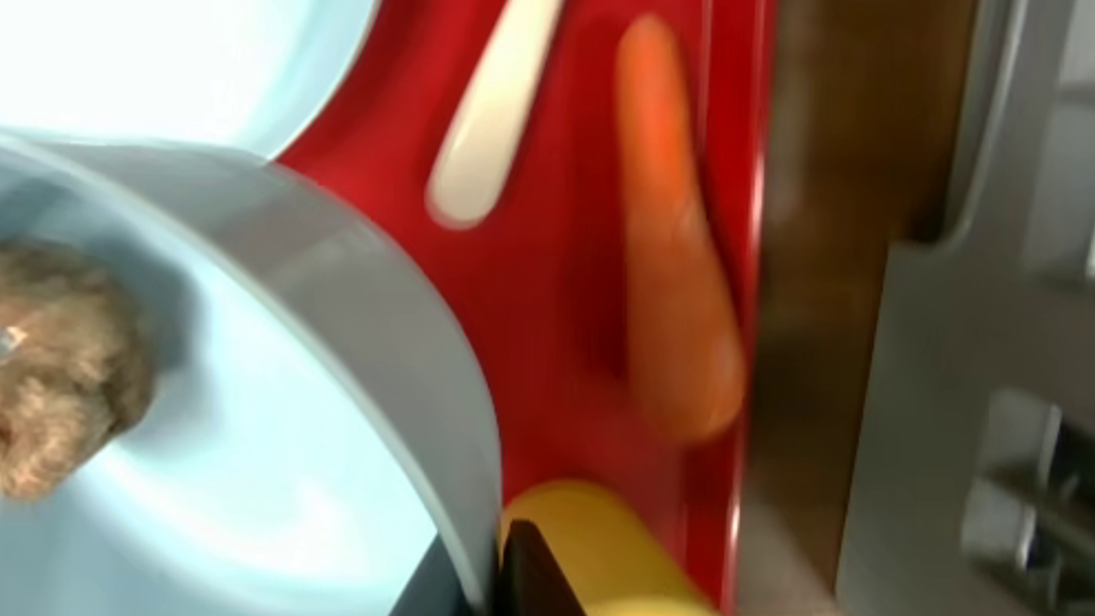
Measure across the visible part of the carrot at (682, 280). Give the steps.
Physical size ≈ 12.7 cm
Edges: (672, 32), (690, 443)
Size in pixels = √((690 − 672)² + (443 − 32)²) = 411 px
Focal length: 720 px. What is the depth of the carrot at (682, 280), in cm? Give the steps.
Distance = focal length × physical size ÷ size in pixels = 720 × 12.7 ÷ 411 = 22.2 cm
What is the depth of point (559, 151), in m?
0.233
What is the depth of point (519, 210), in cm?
23.6
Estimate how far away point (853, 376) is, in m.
0.271
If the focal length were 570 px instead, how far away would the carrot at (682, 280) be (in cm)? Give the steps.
Distance = focal length × physical size ÷ size in pixels = 570 × 12.7 ÷ 411 = 17.6 cm
